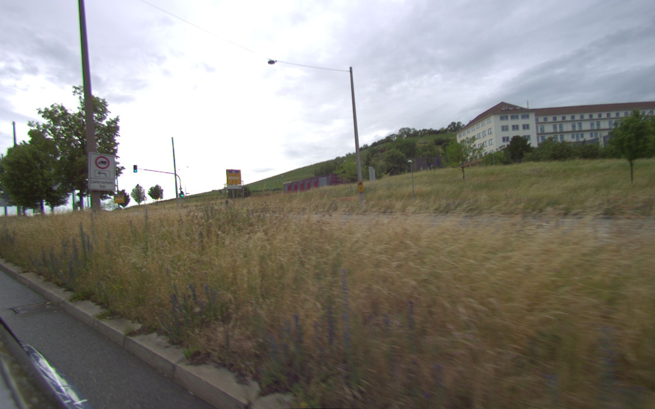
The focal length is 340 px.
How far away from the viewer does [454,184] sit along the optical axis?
116 feet

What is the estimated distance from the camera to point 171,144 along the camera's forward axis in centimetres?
5565

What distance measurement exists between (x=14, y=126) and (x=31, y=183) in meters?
17.7

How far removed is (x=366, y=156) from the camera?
232ft

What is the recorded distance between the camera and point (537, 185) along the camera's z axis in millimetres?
29680

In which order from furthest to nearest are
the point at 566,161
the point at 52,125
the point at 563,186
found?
1. the point at 566,161
2. the point at 563,186
3. the point at 52,125

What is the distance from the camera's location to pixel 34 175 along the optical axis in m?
31.1

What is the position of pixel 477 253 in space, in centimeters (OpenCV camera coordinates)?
(166, 52, 364)

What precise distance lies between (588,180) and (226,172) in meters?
36.0

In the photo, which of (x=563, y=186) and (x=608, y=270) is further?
(x=563, y=186)

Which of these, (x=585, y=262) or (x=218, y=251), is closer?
(x=585, y=262)

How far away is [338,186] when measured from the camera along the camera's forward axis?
2019 inches

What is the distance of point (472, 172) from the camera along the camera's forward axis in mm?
42290

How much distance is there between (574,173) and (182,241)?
117 feet

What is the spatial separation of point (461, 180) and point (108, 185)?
112ft

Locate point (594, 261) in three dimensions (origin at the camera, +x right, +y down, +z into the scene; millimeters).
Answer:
(2285, 477, 2860)

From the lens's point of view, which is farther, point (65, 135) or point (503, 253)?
point (65, 135)

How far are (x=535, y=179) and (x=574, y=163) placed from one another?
942 cm

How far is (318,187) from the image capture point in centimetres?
5148

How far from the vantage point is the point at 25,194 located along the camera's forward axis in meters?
30.9

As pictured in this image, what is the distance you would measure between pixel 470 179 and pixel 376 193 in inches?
422

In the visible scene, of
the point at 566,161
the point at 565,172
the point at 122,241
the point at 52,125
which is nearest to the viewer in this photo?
the point at 122,241

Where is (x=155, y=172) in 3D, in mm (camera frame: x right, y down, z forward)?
(-24243, -4366, 49428)
